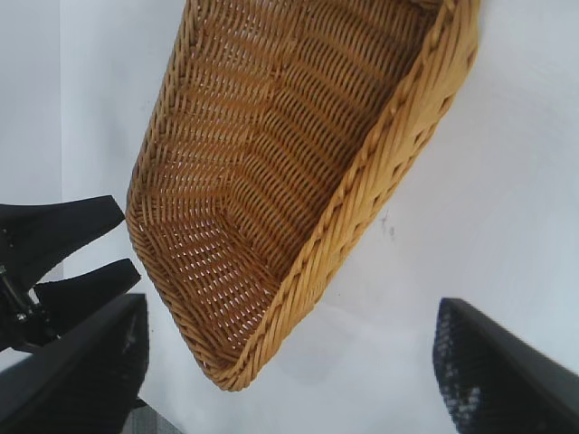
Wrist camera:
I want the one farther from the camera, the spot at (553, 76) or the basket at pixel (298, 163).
The basket at pixel (298, 163)
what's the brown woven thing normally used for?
it's normally used for holding or carrying things like bread or fruit.
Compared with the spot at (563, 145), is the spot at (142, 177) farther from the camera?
Yep
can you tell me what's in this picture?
a brown woven basket lies on a pale surface, with black gripper fingers at the left edge and dark blurry shapes in the bottom corners.
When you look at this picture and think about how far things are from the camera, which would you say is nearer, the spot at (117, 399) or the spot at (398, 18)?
The spot at (117, 399)
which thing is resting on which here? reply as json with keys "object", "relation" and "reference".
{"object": "wicker basket", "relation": "on", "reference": "white surface"}
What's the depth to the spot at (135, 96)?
0.514m
